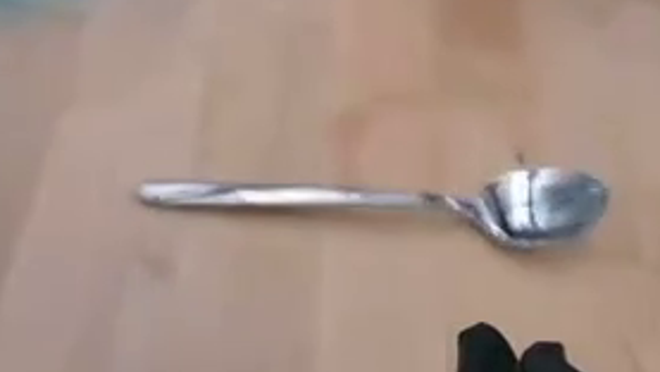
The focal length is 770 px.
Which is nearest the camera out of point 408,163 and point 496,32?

point 408,163

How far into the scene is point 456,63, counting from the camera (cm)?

33.6

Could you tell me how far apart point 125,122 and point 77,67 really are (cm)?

2.9

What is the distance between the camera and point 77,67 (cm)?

29.1

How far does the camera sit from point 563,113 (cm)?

32.9

